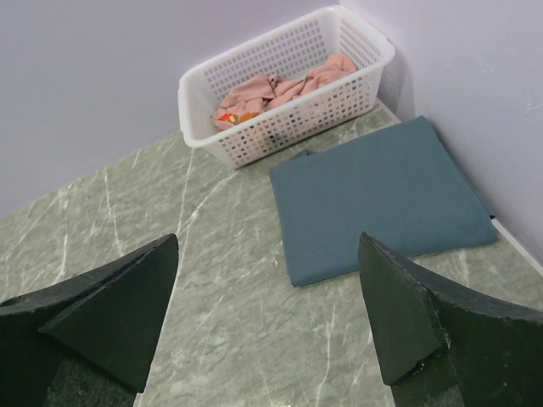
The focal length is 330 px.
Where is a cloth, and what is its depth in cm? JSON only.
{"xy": [263, 92], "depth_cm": 64.4}
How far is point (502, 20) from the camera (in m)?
0.301
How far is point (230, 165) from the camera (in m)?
0.583
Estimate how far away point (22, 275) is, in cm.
61.6
